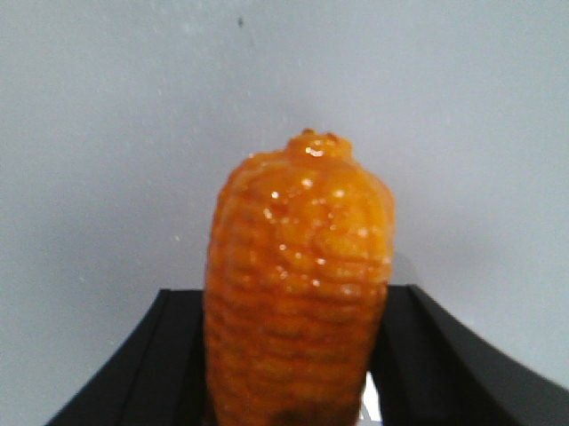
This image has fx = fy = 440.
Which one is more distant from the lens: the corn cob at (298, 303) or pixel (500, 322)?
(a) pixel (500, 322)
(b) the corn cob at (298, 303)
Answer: a
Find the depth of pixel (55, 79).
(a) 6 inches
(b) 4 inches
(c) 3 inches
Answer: a
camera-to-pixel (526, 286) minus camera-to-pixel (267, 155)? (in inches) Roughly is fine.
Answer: 2 inches
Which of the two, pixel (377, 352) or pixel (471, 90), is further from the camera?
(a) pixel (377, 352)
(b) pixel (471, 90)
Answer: b
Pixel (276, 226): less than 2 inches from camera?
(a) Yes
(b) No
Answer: b
